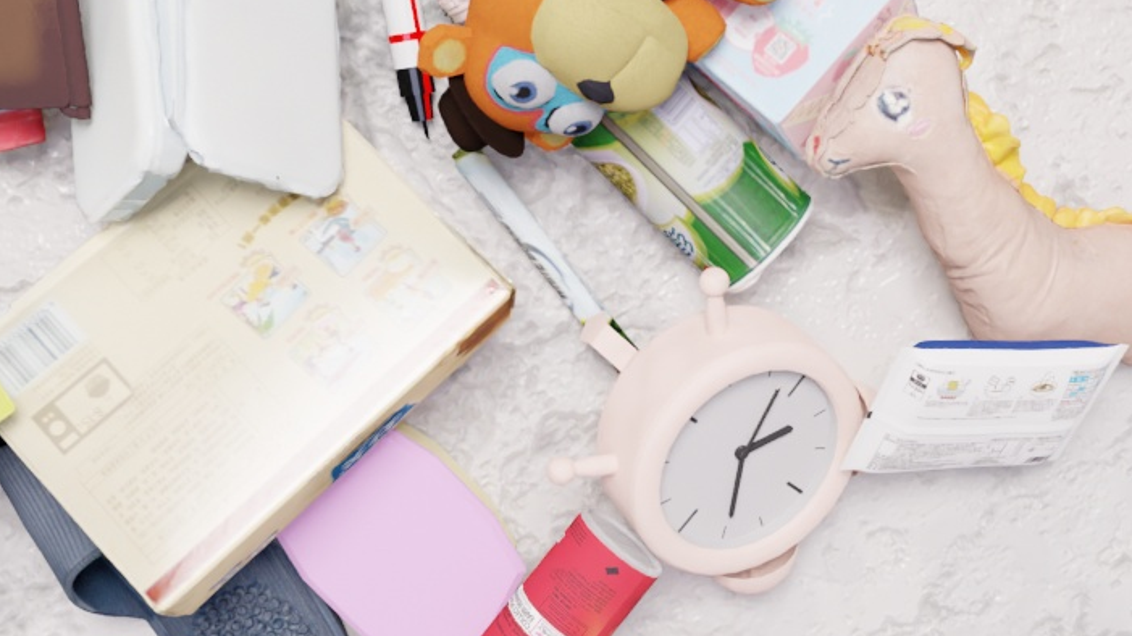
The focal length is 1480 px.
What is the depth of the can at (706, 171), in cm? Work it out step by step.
Endpoints: (606, 116), (764, 270)
Physical span ≈ 11.2 cm
Span in pixels = √((764 - 606)² + (270 - 116)²) = 221 px
Distance from the camera = focal length · physical span / span in pixels = 1480 · 11.2 / 221 = 75.0 cm
